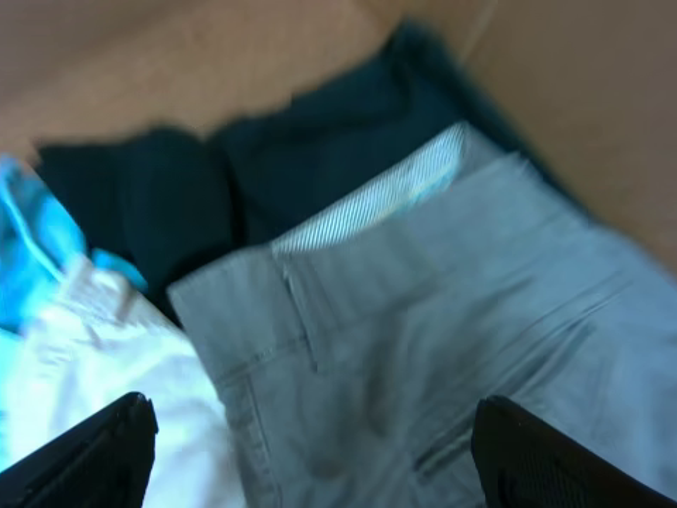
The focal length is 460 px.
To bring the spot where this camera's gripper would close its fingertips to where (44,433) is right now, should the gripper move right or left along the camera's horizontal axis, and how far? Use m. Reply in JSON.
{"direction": "left", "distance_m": 0.108}

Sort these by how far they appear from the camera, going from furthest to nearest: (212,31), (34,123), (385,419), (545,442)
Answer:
(212,31) → (34,123) → (385,419) → (545,442)

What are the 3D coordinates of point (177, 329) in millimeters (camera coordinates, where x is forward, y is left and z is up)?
(193, 70, -33)

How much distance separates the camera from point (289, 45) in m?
0.311

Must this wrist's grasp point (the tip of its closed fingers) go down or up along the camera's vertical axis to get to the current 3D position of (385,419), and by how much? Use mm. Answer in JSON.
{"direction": "down", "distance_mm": 43}

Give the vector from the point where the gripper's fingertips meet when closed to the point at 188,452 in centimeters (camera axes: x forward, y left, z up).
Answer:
(7.5, 5.1, -4.0)

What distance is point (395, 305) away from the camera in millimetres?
241

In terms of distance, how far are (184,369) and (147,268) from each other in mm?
52

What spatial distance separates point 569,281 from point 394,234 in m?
0.098

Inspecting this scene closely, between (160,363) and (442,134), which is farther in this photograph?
(442,134)

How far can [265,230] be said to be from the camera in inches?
9.50

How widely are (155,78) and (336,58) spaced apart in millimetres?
121

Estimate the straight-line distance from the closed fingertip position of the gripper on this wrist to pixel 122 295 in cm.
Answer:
13.7

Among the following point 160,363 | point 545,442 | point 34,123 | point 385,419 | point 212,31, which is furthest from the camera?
point 212,31

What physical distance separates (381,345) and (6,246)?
18.7 cm

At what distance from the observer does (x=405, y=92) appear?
290mm

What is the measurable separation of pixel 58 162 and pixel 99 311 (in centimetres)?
7.8

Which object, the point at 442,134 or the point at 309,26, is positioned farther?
the point at 309,26

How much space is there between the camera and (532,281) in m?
0.254

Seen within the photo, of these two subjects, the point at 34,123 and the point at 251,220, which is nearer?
the point at 251,220

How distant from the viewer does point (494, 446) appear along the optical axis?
0.286 ft

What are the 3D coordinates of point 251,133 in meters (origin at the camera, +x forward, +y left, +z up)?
(0.265, 0.051, 0.070)

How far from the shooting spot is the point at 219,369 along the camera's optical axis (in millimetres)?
190

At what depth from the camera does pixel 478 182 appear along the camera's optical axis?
0.275m

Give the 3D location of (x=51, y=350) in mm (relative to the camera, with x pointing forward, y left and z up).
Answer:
(181, 118, -40)

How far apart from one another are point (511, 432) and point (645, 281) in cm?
22.6

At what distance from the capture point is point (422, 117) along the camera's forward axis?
28.7 centimetres
